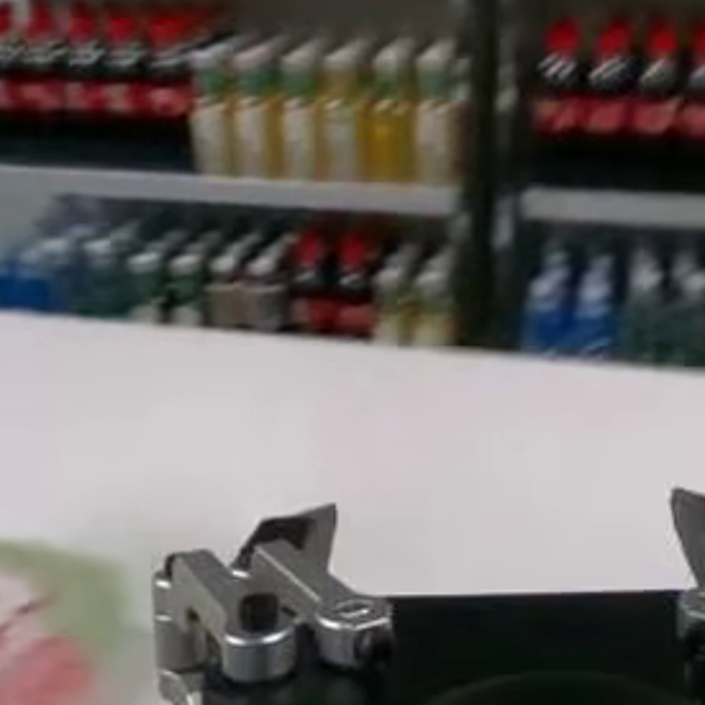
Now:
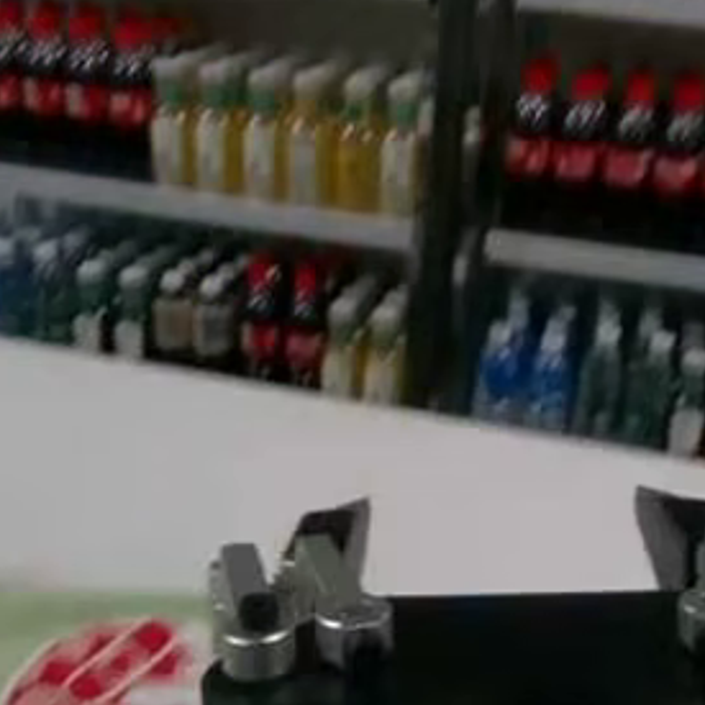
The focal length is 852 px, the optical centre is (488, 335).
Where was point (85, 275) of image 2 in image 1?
[138, 266]
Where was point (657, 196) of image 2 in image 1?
[685, 142]
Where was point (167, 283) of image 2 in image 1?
[219, 266]
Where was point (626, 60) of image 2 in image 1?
[645, 13]
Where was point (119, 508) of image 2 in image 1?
[280, 455]
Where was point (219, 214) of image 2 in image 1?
[263, 196]
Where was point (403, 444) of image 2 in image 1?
[508, 384]
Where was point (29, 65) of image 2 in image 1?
[71, 68]
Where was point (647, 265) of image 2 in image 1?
[680, 209]
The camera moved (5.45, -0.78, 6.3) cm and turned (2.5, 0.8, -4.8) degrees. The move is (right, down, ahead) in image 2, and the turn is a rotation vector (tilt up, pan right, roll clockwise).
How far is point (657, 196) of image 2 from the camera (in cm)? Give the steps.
Match in image 1: (685, 142)
Lens distortion: small
With the camera's turn undone = (685, 142) rotated by (-2.5, -0.8, 4.8) degrees = (685, 198)
Disparity in x = 685 − 657 = 28 px
Pixels from centre = 685 − 488 = 197 px
Depth = (focal length × move right − pixels from centre × move ahead) ÷ disparity = (852 × 5.45 − 197 × 6.3) ÷ 28 = (4643.4 − 1241.1) ÷ 28 = 3402.3 ÷ 28 = 121.5 cm
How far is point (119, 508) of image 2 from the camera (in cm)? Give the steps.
Match in image 1: (280, 455)
Lens distortion: small
With the camera's turn undone = (280, 455) rotated by (-2.5, -0.8, 4.8) degrees = (255, 475)
Disparity in x = 255 − 119 = 136 px
Pixels from centre = 255 − 488 = -233 px
Depth = (focal length × move right − pixels from centre × move ahead) ÷ disparity = (852 × 5.45 − (-233) × 6.3) ÷ 136 = (4643.4 − (-1467.9)) ÷ 136 = 6111.3 ÷ 136 = 44.9 cm
